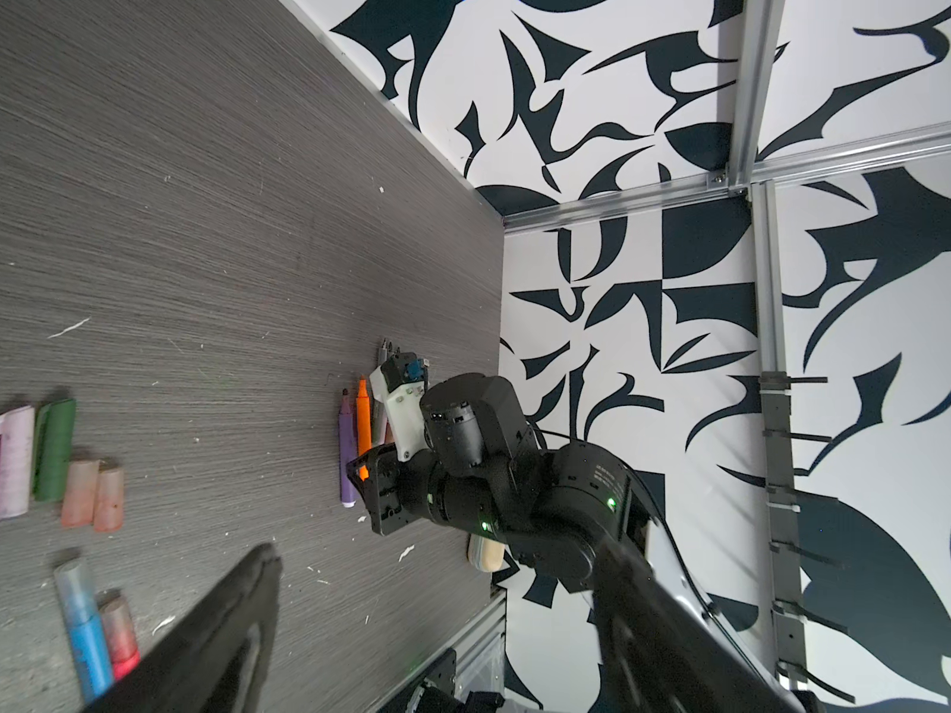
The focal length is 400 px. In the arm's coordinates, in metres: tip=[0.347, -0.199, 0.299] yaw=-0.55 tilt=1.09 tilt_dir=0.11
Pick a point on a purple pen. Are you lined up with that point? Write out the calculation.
Purple pen: pixel (348, 451)
Where the gripper would land if lowered straight down: (50, 460)
Gap right in the picture: about 0.255 m
Gap up in the picture: about -0.026 m (measured parallel to the ground, though from here the point appears above the landing spot)
Picture right, in the arm's axes = (cos(yaw), sin(yaw)) = (cos(-0.55), sin(-0.55)) = (0.853, -0.523)
Picture up, in the arm's axes = (-sin(yaw), cos(yaw)) = (0.523, 0.853)
Move = gap right * picture right + gap up * picture up = 0.255 * (0.853, -0.523) + (-0.026) * (0.523, 0.853) = (0.204, -0.156) m
New position = tip + move = (0.347, -0.199) + (0.204, -0.156) = (0.551, -0.355) m
Distance to move = sqrt(0.204^2 + (-0.156)^2) = 0.257 m
Lined up (within 0.02 m)? 0.257 >= 0.02, so no
